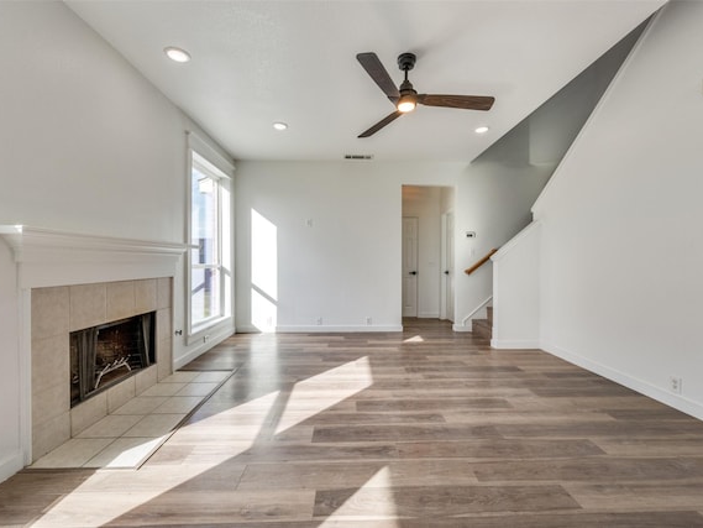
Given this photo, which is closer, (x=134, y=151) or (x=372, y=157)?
(x=134, y=151)

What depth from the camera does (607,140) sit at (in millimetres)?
2904

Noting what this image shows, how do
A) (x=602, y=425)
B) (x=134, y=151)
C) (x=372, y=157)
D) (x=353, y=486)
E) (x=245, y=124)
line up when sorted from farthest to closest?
(x=372, y=157), (x=245, y=124), (x=134, y=151), (x=602, y=425), (x=353, y=486)

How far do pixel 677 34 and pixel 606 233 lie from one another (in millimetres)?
1573

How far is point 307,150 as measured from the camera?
14.6ft

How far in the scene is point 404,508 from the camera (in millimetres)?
1418

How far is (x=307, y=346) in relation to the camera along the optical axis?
13.7 feet

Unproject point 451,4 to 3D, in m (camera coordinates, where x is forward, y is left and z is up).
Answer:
(1.89, -0.62, 1.59)

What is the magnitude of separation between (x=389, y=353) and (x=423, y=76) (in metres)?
2.99

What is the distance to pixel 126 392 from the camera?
256 cm

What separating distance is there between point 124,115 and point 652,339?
4.64m

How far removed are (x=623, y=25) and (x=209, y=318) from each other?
5.02 metres

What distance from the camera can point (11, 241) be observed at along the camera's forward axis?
1.62 m

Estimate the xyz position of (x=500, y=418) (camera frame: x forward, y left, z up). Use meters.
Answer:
(2.21, -1.08, -1.11)

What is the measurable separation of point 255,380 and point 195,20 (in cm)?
287

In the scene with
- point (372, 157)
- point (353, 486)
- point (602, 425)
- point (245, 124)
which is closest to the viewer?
point (353, 486)

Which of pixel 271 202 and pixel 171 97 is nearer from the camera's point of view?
pixel 171 97

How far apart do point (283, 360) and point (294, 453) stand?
5.96 feet

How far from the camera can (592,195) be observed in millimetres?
3113

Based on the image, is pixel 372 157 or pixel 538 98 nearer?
pixel 538 98

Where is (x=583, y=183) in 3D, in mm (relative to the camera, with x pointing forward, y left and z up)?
(3223, -2463, 850)

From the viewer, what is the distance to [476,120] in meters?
3.47

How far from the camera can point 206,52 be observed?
236cm
